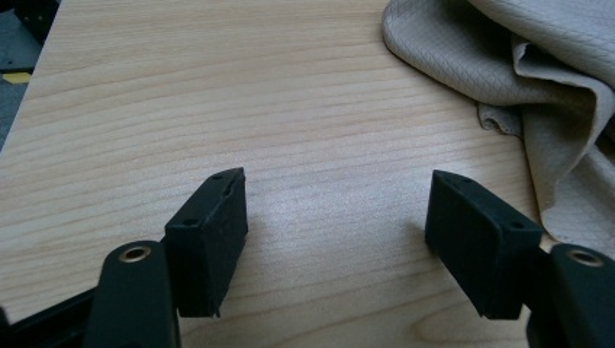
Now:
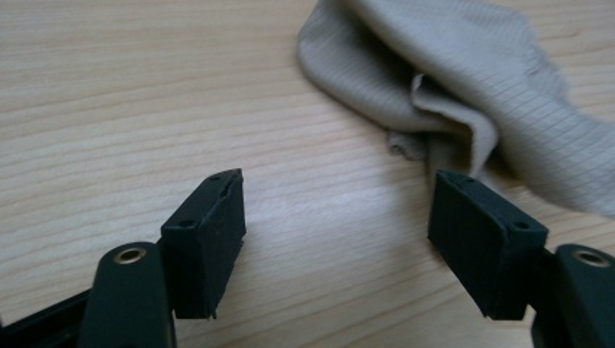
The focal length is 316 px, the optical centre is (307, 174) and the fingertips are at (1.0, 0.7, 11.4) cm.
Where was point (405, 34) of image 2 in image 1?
[508, 2]
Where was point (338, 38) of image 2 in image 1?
[425, 13]
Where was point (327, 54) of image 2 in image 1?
[414, 29]
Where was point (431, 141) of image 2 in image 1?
[526, 115]
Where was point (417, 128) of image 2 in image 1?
[516, 100]
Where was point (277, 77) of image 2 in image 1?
[359, 52]
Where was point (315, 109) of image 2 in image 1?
[400, 83]
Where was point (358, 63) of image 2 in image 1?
[448, 37]
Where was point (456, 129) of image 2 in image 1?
[564, 99]
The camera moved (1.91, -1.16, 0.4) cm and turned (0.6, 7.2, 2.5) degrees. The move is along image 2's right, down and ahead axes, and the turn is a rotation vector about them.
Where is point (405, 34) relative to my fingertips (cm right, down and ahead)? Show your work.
Match in image 1: (508, 2)
Lens distortion: small
Corrected for the turn = (508, 2) rotated by (-0.6, -7.2, -2.5) degrees = (448, 10)
Parallax in x = 448 - 405 = 43 px
Pixels from centre = 448 - 307 = 141 px
Depth = (focal length * move right - pixels from centre * move ahead) / parallax = (316 * 1.91 - 141 * 0.4) / 43 = (603.56 - 56.4) / 43 = 547.16 / 43 = 12.7 cm
Right of the camera = (x - centre x) * depth / focal length = (405 - 307) * 12.7 / 316 = 3.9 cm
Down from the camera = (y - centre y) * depth / focal length = (34 - 174) * 12.7 / 316 = -5.6 cm
Offset = (right, down, depth) - fingertips = (3.9, -5.6, 12.7) - (1.0, 0.7, 11.4) = (2.9, -6.3, 1.3) cm
Would the fingertips close on that exact spot? no
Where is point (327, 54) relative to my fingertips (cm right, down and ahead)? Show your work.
Match in image 1: (414, 29)
Lens distortion: small
Corrected for the turn = (414, 29) rotated by (-0.6, -7.2, -2.5) degrees = (365, 34)
Parallax in x = 365 - 327 = 38 px
Pixels from centre = 365 - 307 = 58 px
Depth = (focal length * move right - pixels from centre * move ahead) / parallax = (316 * 1.91 - 58 * 0.4) / 38 = (603.56 - 23.2) / 38 = 580.36 / 38 = 15.3 cm
Right of the camera = (x - centre x) * depth / focal length = (327 - 307) * 15.3 / 316 = 1.0 cm
Down from the camera = (y - centre y) * depth / focal length = (54 - 174) * 15.3 / 316 = -5.8 cm
Offset = (right, down, depth) - fingertips = (1.0, -5.8, 15.3) - (1.0, 0.7, 11.4) = (0.0, -6.5, 3.9) cm
Would the fingertips close on that exact spot? no
